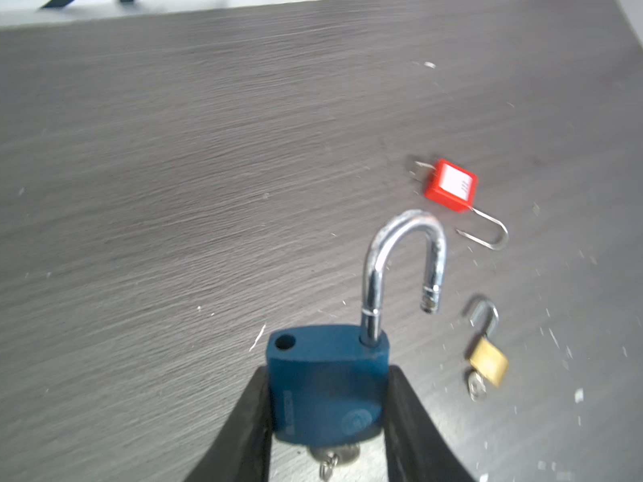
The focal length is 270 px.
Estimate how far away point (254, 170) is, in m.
0.27
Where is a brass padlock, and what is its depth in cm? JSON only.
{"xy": [489, 362], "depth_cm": 26.5}
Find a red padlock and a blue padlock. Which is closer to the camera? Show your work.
Red padlock: at (451, 188), depth ~ 28.6 cm
Blue padlock: at (328, 362), depth ~ 7.7 cm
Comparison: 7.7 < 28.6
Answer: blue padlock
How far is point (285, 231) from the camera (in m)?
0.27
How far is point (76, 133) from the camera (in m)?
0.25
